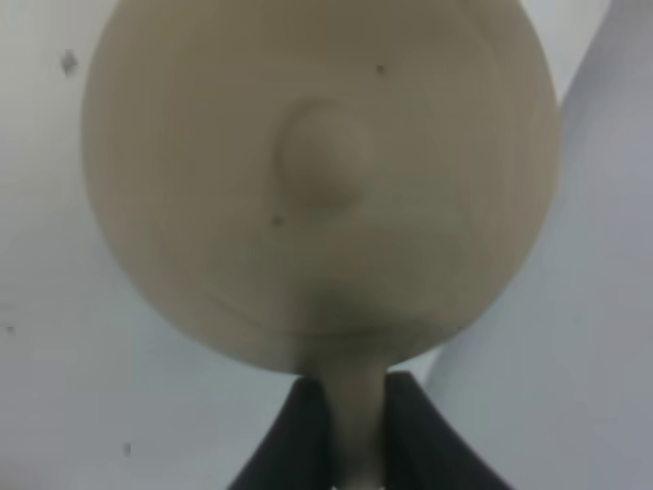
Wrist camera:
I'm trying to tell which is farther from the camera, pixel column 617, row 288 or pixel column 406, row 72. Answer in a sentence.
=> As for pixel column 617, row 288 and pixel column 406, row 72, the farther away is pixel column 617, row 288.
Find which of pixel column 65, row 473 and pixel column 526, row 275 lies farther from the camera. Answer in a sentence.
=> Measured from the camera, the farther of pixel column 65, row 473 and pixel column 526, row 275 is pixel column 526, row 275.
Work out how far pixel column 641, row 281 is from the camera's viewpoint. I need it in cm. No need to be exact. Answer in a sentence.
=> From the lens, pixel column 641, row 281 is about 38 cm away.
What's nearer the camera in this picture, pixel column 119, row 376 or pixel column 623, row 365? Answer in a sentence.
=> Of pixel column 119, row 376 and pixel column 623, row 365, the shallower in depth is pixel column 119, row 376.
